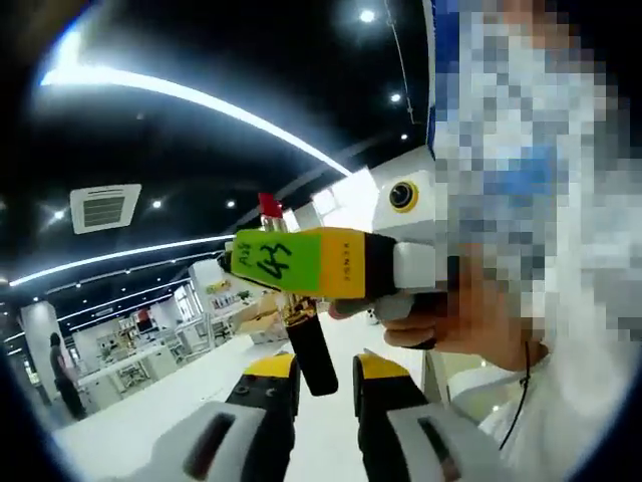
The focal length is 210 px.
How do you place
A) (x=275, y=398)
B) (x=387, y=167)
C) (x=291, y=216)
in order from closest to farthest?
(x=275, y=398)
(x=387, y=167)
(x=291, y=216)

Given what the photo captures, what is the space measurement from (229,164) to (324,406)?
134.27 inches

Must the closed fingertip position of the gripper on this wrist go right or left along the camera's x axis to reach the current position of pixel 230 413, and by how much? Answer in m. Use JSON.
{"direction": "left", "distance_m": 0.031}

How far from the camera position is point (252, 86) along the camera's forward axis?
1665mm

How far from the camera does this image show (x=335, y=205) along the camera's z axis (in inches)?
200.76

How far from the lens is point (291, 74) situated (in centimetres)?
171.4

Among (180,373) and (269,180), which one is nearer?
(180,373)

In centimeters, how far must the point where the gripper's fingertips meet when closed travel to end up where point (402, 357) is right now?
35.3

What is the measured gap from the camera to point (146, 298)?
4.951m

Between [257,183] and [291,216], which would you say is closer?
[257,183]

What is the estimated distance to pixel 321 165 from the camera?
418.7cm

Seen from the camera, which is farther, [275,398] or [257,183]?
[257,183]

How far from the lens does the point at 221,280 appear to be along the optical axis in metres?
4.670

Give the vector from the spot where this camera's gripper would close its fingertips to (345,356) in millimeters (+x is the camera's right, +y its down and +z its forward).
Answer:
(55, 220, 381)

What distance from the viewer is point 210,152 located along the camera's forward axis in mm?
2366

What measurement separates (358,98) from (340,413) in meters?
3.449

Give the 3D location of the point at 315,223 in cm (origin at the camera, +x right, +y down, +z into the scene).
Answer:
(-25.2, -75.6, 531.2)

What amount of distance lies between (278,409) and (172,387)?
99.3 cm

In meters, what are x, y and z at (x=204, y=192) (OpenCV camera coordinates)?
(-2.132, -1.073, 3.169)

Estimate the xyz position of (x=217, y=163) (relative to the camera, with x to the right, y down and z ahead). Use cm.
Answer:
(-162.6, -135.3, 266.9)

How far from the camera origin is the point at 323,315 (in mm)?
998

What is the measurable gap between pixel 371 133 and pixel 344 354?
13.653 feet

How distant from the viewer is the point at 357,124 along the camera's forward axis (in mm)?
3184

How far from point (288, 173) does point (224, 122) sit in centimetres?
215.7

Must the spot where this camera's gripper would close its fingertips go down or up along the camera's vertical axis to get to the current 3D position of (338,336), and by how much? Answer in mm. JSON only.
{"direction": "down", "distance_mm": 227}

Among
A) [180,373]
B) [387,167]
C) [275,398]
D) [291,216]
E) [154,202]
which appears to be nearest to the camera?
[275,398]

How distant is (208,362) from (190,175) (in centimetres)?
280.5
